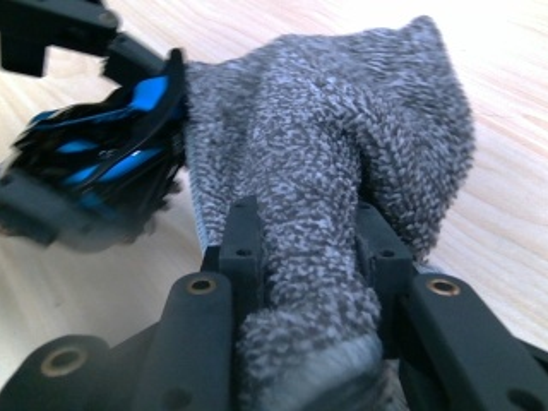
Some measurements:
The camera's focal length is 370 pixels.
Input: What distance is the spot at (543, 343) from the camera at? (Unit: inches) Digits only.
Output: 6.5
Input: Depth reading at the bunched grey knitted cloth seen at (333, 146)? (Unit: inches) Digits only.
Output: 3.7
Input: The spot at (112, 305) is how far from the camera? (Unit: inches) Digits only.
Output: 7.8
